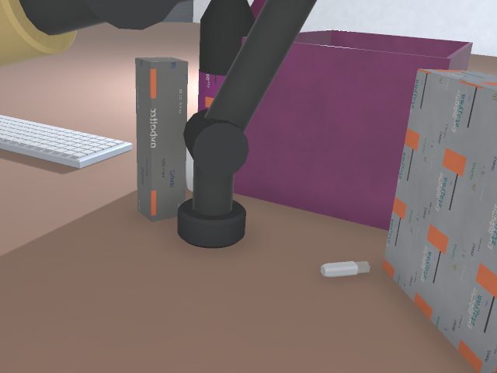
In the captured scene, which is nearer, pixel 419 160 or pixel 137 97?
pixel 419 160

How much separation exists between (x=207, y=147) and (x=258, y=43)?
0.120 metres

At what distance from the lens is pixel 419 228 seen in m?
0.483

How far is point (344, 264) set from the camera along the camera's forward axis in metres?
0.535

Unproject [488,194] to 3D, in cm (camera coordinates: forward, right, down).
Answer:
(38.9, 18.5, 0.6)

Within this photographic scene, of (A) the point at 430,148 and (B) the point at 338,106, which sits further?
(B) the point at 338,106

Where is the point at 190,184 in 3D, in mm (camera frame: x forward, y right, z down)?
(733, -84, -3)

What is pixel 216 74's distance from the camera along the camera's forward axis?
773mm

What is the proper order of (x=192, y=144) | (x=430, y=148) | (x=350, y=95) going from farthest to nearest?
(x=350, y=95) > (x=192, y=144) > (x=430, y=148)

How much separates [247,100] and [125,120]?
0.628m

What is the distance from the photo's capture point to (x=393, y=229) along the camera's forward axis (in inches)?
20.96

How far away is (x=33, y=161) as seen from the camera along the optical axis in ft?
2.679

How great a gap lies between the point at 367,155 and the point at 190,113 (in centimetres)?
66.2

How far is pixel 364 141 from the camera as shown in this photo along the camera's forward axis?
0.631 m

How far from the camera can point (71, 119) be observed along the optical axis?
3.563 ft

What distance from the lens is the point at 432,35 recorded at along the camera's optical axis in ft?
11.710

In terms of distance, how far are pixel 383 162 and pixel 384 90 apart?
8.9 centimetres
